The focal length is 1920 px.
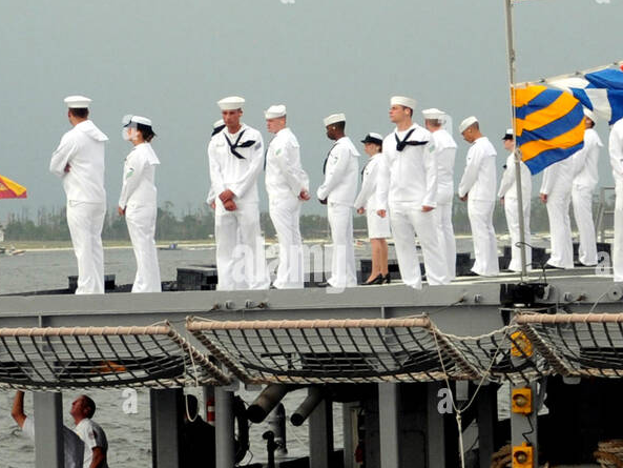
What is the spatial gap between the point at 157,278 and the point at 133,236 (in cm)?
51

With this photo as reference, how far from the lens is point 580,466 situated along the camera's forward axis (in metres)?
17.5

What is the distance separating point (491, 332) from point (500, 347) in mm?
148

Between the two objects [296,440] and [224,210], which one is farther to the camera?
[296,440]

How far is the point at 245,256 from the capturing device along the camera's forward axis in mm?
18329

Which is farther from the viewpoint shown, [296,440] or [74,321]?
[296,440]

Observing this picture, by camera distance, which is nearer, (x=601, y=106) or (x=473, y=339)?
(x=473, y=339)

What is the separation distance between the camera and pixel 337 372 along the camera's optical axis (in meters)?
16.3

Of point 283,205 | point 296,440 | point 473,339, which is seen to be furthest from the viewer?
point 296,440

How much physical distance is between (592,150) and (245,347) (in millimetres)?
10162

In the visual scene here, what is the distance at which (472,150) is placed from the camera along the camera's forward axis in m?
23.7

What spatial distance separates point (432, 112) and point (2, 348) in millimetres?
5480

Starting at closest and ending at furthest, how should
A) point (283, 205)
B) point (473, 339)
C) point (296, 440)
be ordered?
point (473, 339)
point (283, 205)
point (296, 440)

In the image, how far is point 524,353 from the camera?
1612cm

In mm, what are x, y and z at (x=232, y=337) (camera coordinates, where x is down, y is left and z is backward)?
(870, 666, -16221)

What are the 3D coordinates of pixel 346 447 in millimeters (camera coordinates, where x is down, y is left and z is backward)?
(2724, -444, -24462)

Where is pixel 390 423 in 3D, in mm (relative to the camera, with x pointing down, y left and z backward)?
(1647, -687, -16690)

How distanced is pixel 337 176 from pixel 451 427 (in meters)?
3.63

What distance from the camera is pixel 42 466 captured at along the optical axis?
17602 millimetres

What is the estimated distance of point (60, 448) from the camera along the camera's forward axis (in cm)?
1772

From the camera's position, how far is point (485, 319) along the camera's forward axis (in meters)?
16.3

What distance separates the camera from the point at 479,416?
18.5 meters

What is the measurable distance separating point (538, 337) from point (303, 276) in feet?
15.3
